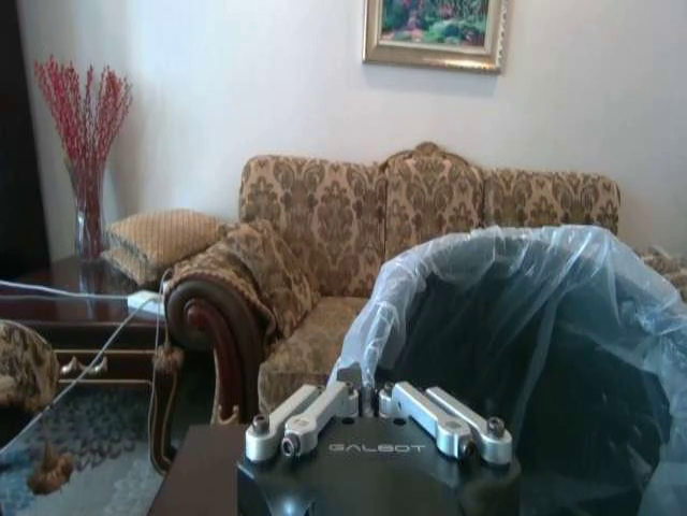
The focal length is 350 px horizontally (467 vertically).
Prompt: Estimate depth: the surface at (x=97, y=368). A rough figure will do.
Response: 1.3 meters or so.

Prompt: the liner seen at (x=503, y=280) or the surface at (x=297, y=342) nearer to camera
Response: The liner seen at (x=503, y=280) is nearer.

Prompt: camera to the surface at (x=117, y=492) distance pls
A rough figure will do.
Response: About 1.3 meters.

